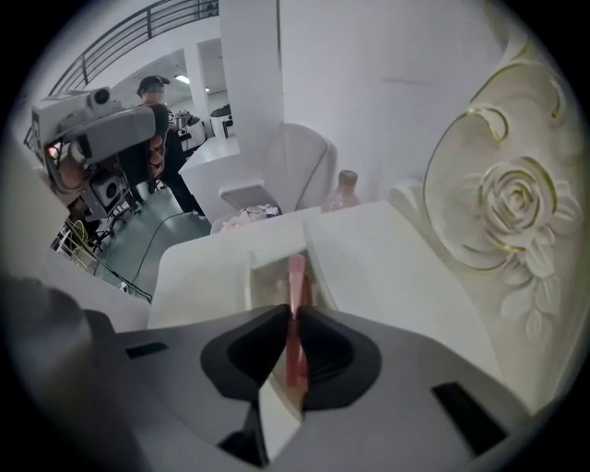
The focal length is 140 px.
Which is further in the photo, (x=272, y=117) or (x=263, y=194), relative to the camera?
(x=263, y=194)

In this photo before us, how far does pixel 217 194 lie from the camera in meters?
0.762

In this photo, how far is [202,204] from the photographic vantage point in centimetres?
77.4

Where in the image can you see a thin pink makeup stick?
(296, 317)

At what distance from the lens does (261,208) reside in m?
0.734

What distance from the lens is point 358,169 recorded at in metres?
0.254

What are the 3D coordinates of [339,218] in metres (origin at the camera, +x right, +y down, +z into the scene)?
(0.051, -0.021, 0.155)

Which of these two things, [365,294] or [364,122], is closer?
[365,294]

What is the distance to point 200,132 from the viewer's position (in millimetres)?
1412

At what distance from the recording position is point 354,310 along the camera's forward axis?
0.091m

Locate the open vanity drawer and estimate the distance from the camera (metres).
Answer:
(260, 272), 0.147 metres

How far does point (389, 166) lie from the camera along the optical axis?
18.2 cm

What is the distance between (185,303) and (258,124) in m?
0.750

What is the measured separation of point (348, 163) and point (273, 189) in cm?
47.0

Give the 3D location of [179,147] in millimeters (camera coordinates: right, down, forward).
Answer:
(-1058, -820, 919)

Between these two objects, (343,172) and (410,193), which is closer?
(410,193)

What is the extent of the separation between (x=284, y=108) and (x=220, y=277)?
736mm

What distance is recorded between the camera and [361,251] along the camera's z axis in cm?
12.5

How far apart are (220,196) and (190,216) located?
3.867ft
